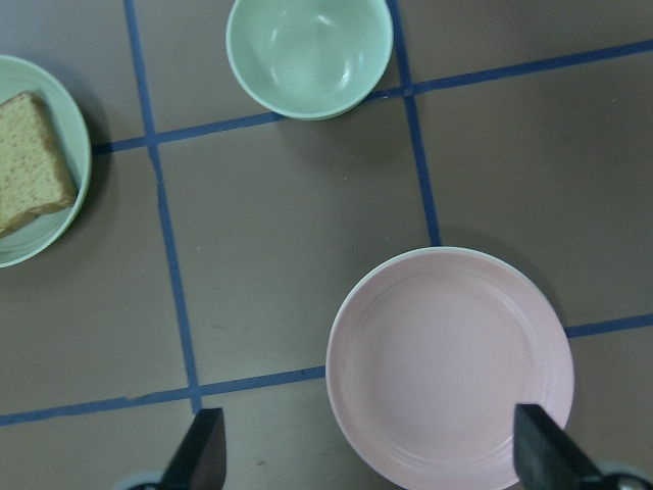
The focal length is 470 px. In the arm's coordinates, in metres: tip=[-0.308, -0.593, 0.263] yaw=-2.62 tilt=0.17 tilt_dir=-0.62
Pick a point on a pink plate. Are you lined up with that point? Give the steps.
Pink plate: pixel (445, 339)
Spot straight below the gripper: (364, 324)
Gap right in the picture ~ 0.073 m
Gap up in the picture ~ -0.014 m
Picture right, in the arm's axes = (cos(yaw), sin(yaw)) = (cos(-2.62), sin(-2.62)) = (-0.867, -0.498)
Picture up, in the arm's axes = (-sin(yaw), cos(yaw)) = (0.498, -0.867)
Move = gap right * picture right + gap up * picture up = 0.073 * (-0.867, -0.498) + (-0.014) * (0.498, -0.867) = (-0.070, -0.024) m
Goal = tip + move = (-0.308, -0.593) + (-0.070, -0.024) = (-0.378, -0.617) m
Length of the move = sqrt((-0.070)**2 + (-0.024)**2) = 0.074 m
Lined up (within 0.02 m)? 0.074 >= 0.02, so no
